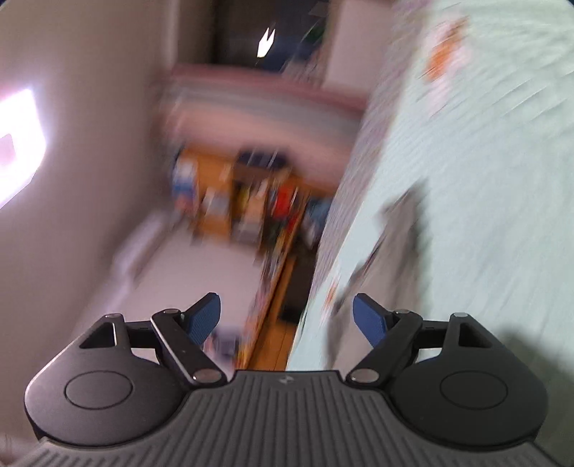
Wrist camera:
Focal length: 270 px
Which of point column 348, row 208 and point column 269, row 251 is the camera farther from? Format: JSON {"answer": "point column 269, row 251"}
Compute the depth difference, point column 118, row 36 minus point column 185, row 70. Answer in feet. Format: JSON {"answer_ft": -1.9}
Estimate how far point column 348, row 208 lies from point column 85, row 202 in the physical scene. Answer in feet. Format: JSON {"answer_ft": 7.3}
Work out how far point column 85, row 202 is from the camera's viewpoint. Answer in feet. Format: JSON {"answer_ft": 6.1}
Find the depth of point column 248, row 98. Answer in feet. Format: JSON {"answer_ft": 6.7}
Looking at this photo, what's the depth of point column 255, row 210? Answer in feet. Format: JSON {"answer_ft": 8.2}
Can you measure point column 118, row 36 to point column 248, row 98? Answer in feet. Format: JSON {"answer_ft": 4.4}
